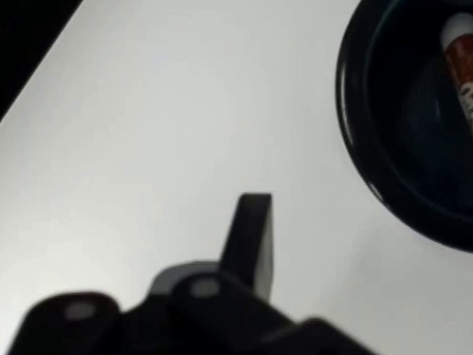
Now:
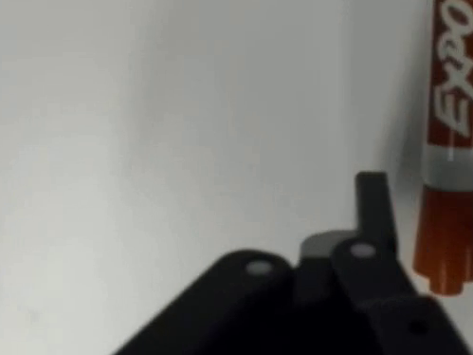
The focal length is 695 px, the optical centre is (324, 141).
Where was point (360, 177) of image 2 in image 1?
on the gripper
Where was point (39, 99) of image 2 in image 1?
out of view
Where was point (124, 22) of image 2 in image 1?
out of view
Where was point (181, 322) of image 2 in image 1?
on the gripper
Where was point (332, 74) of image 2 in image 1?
out of view
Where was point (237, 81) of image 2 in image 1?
out of view
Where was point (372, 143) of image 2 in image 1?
out of view
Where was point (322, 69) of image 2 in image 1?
out of view
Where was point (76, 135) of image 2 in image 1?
out of view
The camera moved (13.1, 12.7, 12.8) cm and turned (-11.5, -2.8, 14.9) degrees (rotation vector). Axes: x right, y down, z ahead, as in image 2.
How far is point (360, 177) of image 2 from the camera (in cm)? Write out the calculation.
Match in image 1: it moves with the camera, so can't triangulate
Estimated depth ≈ 16.2 cm
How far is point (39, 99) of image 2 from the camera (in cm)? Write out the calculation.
Match in image 1: out of view, so can't triangulate
Estimated depth ≈ 19.7 cm
